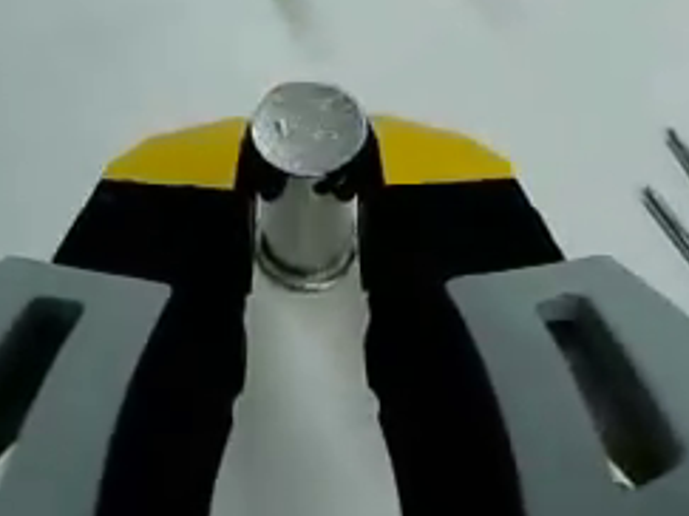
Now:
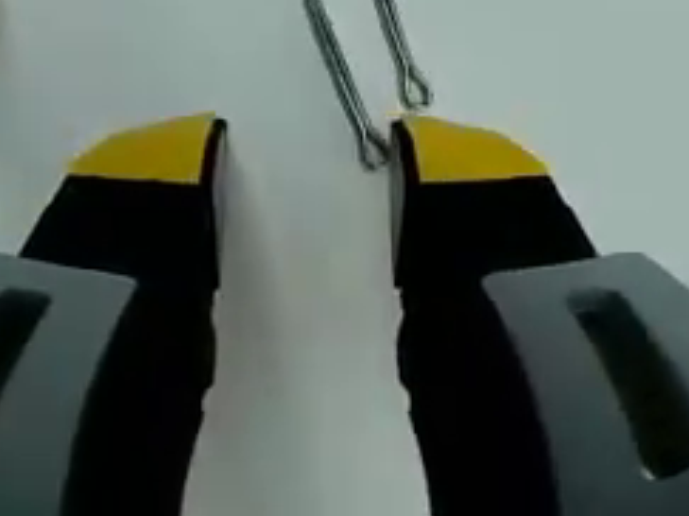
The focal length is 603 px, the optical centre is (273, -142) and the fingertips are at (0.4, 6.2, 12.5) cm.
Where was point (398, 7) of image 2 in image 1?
out of view
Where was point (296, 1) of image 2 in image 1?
[637, 202]
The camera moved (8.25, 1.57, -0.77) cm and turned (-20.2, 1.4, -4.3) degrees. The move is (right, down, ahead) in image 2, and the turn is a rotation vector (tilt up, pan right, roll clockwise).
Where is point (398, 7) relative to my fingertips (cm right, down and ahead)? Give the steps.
Match in image 1: out of view, so can't triangulate
Depth ≈ 15.4 cm
Right of the camera = (x - centre x) × depth / focal length = (398 - 273) × 15.4 / 603 = 3.2 cm
Down from the camera = (y - centre y) × depth / focal length = (7 - (-142)) × 15.4 / 603 = 3.8 cm
Offset = (right, down, depth) - fingertips = (3.2, 3.8, 15.4) - (0.4, 6.2, 12.5) = (2.8, -2.4, 2.9) cm
If I closed now, would that point be between the fingertips? no
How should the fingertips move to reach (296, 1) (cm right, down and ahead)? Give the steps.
Match in image 1: (637, 202)
Lens distortion: too large to triangulate
Depth ≈ 15.6 cm
Right of the camera = (x - centre x) × depth / focal length = (296 - 273) × 15.6 / 603 = 0.6 cm
Down from the camera = (y - centre y) × depth / focal length = (1 - (-142)) × 15.6 / 603 = 3.7 cm
Offset = (right, down, depth) - fingertips = (0.6, 3.7, 15.6) - (0.4, 6.2, 12.5) = (0.2, -2.5, 3.1) cm
If I closed now, would that point be between the fingertips? no
